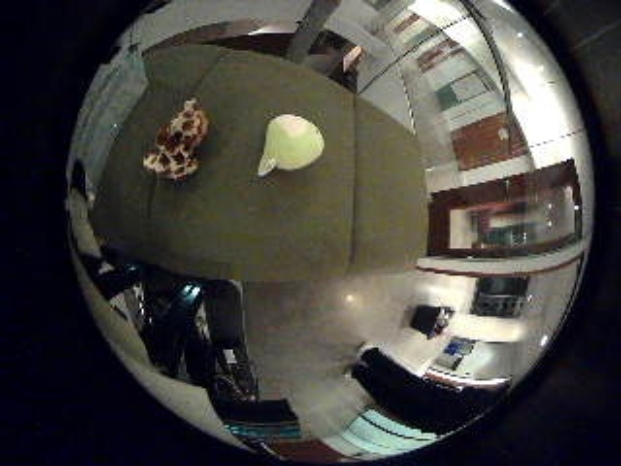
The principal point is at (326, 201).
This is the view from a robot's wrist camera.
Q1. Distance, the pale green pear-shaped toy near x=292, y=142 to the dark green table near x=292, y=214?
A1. Roughly 17.6 centimetres in a straight line.

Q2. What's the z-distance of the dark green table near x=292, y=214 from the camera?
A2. Looks like 35.4 centimetres.

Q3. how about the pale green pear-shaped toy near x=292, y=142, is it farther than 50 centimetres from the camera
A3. no

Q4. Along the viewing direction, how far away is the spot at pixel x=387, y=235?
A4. Close to 51.7 centimetres.

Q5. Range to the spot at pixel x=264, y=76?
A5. Roughly 37.0 centimetres from the viewpoint.

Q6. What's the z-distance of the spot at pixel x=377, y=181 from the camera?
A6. Approximately 53.4 centimetres.

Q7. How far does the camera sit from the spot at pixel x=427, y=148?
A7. The depth is 190.6 centimetres.

